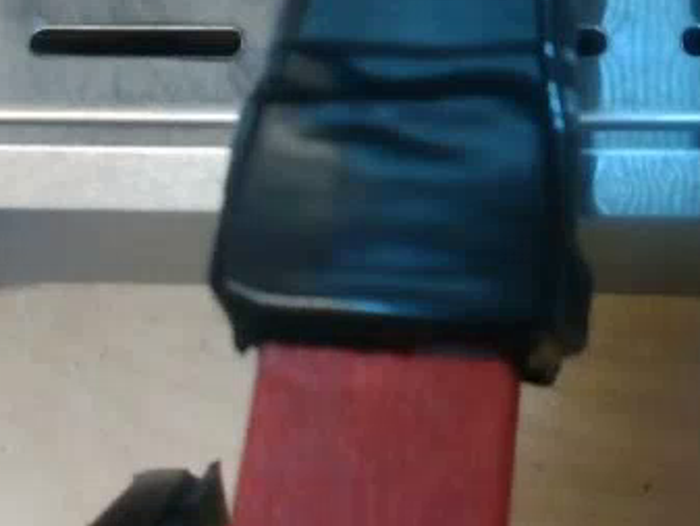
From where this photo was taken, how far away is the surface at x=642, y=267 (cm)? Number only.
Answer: 21.5
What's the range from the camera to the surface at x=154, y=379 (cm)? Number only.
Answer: 26.2
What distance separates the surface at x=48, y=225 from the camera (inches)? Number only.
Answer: 8.9
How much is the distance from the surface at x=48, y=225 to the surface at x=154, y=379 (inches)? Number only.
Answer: 1.9
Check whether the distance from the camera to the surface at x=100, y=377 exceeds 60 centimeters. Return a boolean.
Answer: false
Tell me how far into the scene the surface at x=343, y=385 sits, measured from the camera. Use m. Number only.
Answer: 0.093
